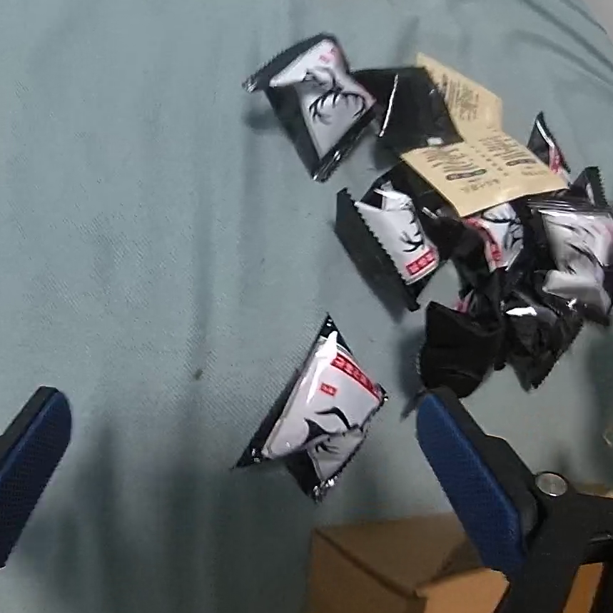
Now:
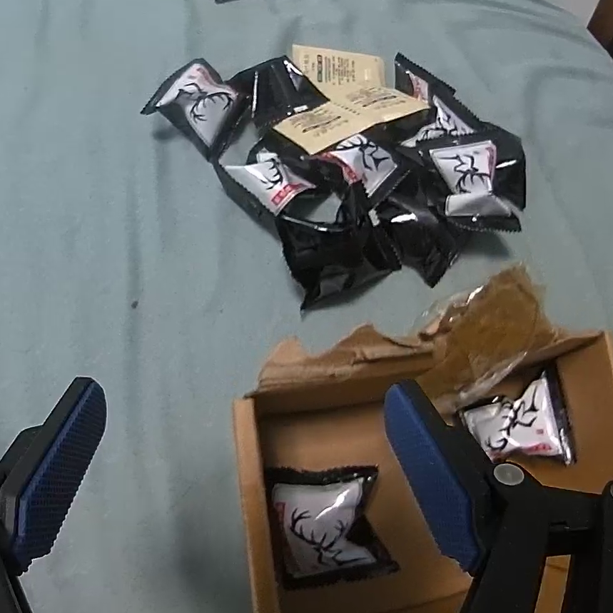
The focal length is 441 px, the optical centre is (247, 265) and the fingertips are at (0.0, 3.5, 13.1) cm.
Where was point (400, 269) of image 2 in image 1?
[503, 368]
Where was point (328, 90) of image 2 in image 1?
[459, 125]
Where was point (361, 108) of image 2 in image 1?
[506, 167]
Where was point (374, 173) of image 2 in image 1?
[508, 252]
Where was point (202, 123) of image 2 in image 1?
[323, 125]
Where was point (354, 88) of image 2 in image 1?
[483, 130]
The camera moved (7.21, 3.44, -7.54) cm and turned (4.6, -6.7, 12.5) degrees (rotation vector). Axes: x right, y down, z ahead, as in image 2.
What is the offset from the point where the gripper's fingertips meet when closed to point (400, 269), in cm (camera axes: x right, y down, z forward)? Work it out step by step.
In image 1: (503, 368)
Lens distortion: too large to triangulate
Depth by eye ≈ 25.1 cm
Right of the camera ≈ 9.1 cm
Down from the camera ≈ 0.2 cm
Offset = (right, down, depth) − fingertips = (9.1, 0.2, 25.1) − (0.0, 3.5, 13.1) = (9.1, -3.3, 12.0) cm
Is that point where the fingertips would close? no
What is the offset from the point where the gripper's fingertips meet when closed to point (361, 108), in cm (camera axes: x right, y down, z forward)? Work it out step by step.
In image 1: (506, 167)
Lens distortion: too large to triangulate
Depth by eye ≈ 26.3 cm
Right of the camera ≈ 7.3 cm
Down from the camera ≈ -10.0 cm
Offset = (right, down, depth) − fingertips = (7.3, -10.0, 26.3) − (0.0, 3.5, 13.1) = (7.3, -13.5, 13.2) cm
Is that point where the fingertips would close? no
